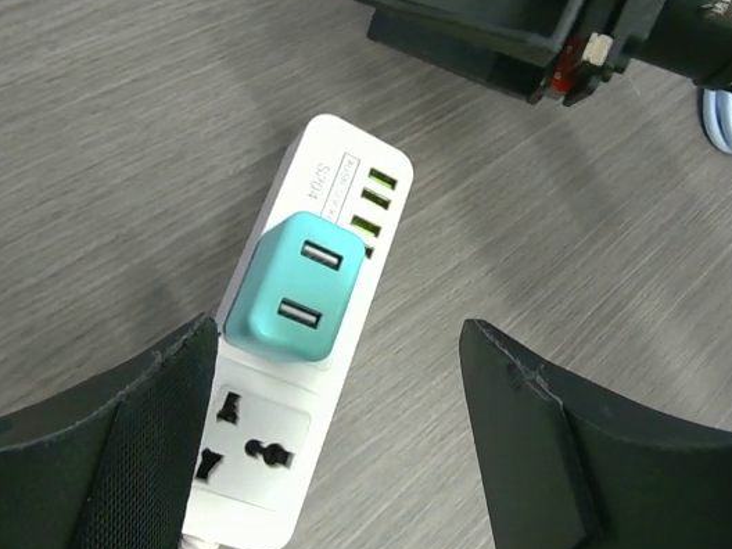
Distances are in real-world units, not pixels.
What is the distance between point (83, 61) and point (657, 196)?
0.310 meters

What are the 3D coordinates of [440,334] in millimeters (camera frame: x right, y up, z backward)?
(34, -28, -253)

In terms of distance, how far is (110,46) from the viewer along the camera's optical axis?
0.212 meters

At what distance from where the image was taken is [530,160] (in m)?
0.290

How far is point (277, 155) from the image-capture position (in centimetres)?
23.4

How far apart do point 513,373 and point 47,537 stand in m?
0.078

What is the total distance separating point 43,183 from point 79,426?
155 millimetres

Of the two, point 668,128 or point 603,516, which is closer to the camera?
point 603,516

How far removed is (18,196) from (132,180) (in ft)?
0.129

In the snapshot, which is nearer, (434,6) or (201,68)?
(434,6)

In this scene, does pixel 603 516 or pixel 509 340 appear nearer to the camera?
pixel 603 516

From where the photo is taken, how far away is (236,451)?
0.596ft

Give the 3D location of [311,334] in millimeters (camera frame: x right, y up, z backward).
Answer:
(-15, -17, -151)

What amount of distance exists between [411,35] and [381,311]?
12.3cm

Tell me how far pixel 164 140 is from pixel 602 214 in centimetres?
23.2

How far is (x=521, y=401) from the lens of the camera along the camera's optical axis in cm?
10.0

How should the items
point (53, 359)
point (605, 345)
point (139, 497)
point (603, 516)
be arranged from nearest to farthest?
point (603, 516) < point (139, 497) < point (53, 359) < point (605, 345)

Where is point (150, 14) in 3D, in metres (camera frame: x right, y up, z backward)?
(-0.090, 0.108, -0.220)

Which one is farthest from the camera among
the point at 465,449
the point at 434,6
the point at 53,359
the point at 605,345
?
the point at 605,345

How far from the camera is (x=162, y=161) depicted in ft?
0.703

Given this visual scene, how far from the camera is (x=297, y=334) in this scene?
14.9 cm

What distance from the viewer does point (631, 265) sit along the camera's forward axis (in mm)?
308

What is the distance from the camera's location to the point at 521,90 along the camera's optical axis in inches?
9.05
